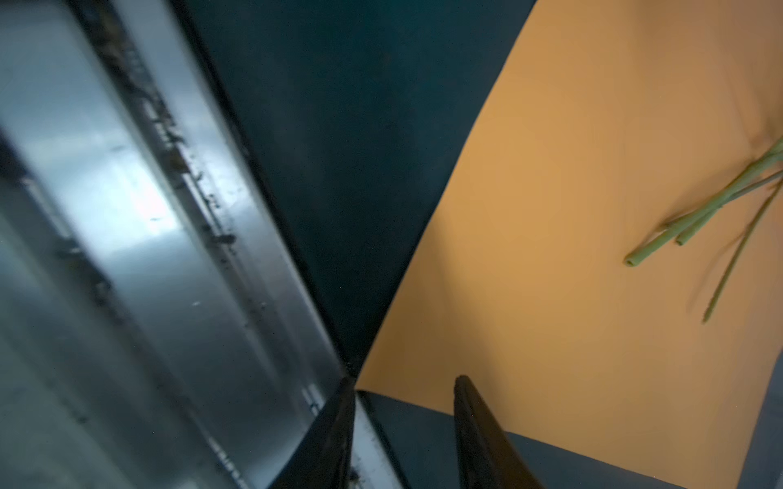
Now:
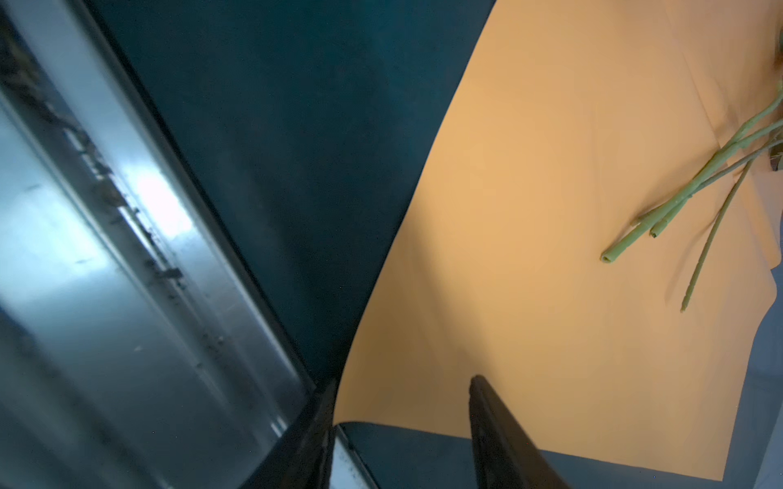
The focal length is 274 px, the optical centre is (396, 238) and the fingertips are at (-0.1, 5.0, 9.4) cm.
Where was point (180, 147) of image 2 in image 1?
[241, 122]
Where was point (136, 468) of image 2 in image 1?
[184, 416]
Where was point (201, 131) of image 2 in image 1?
[262, 108]
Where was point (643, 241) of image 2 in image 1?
[668, 248]
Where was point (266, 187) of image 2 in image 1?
[315, 165]
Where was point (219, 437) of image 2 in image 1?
[258, 394]
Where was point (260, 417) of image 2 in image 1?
[295, 383]
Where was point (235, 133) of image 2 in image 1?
[291, 112]
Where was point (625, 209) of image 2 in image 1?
[653, 215]
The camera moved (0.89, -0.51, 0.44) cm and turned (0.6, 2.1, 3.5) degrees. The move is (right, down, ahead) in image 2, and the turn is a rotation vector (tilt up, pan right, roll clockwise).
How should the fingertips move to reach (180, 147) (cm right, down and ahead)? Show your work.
Match in image 1: (241, 122)
Lens distortion: small
Corrected for the turn = (241, 122) rotated by (-0.6, -2.1, -3.5) degrees = (221, 133)
Disparity in x = 221 − 180 = 41 px
Pixels from centre = 221 − 396 = -175 px
Depth = (focal length × move right − pixels from centre × move ahead) ÷ disparity = (274 × 0.89 − (-175) × 0.44) ÷ 41 = (243.86 − (-77)) ÷ 41 = 320.86 ÷ 41 = 7.8 cm
Right of the camera = (x − centre x) × depth ÷ focal length = (180 − 396) × 7.8 ÷ 274 = -6.1 cm
Down from the camera = (y − centre y) × depth ÷ focal length = (147 − 238) × 7.8 ÷ 274 = -2.6 cm
From the fingertips = (right, down, depth) − fingertips = (-6.1, -2.6, 7.8) − (-0.1, 5.0, 9.4) = (-6.0, -7.6, -1.6) cm
If I closed now, would that point be between the fingertips? no
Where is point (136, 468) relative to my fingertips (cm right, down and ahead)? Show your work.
Match in image 1: (184, 416)
Lens distortion: small
Corrected for the turn = (184, 416) rotated by (-0.6, -2.1, -3.5) degrees = (178, 439)
Disparity in x = 178 − 136 = 42 px
Pixels from centre = 178 − 396 = -218 px
Depth = (focal length × move right − pixels from centre × move ahead) ÷ disparity = (274 × 0.89 − (-218) × 0.44) ÷ 42 = (243.86 − (-95.92)) ÷ 42 = 339.78 ÷ 42 = 8.1 cm
Right of the camera ≈ -7.7 cm
Down from the camera ≈ 6.4 cm
From the fingertips = (right, down, depth) − fingertips = (-7.7, 6.4, 8.1) − (-0.1, 5.0, 9.4) = (-7.6, 1.4, -1.3) cm
If I closed now, would that point be between the fingertips? no
